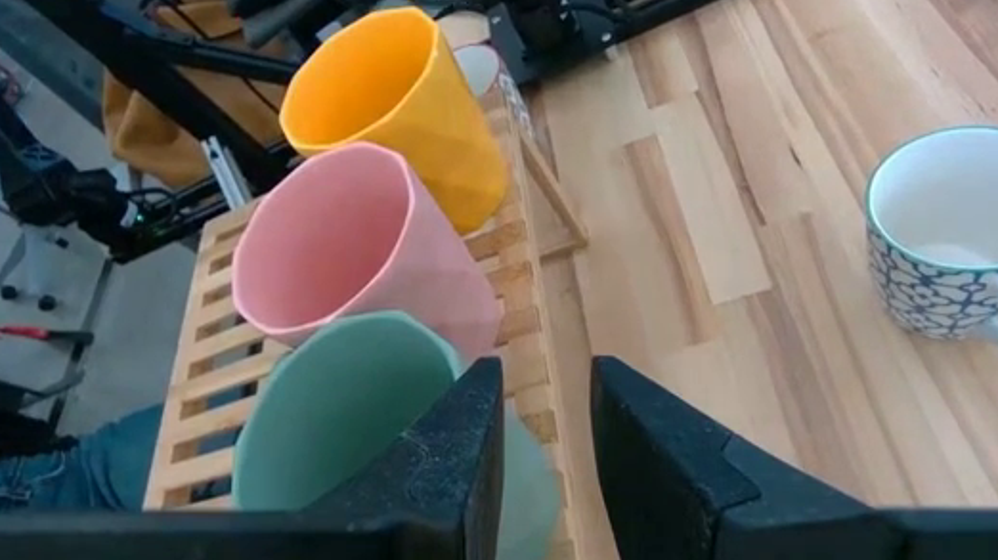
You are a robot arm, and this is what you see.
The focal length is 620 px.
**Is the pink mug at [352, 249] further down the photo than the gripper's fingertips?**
No

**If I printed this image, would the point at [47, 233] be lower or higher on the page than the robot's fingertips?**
Higher

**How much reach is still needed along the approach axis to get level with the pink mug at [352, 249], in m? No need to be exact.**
About 0.18 m

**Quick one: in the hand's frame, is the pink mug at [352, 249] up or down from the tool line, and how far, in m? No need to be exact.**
Down: 0.04 m

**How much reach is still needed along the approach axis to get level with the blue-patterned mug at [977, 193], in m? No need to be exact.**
About 0.22 m

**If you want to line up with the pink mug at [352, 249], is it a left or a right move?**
Left

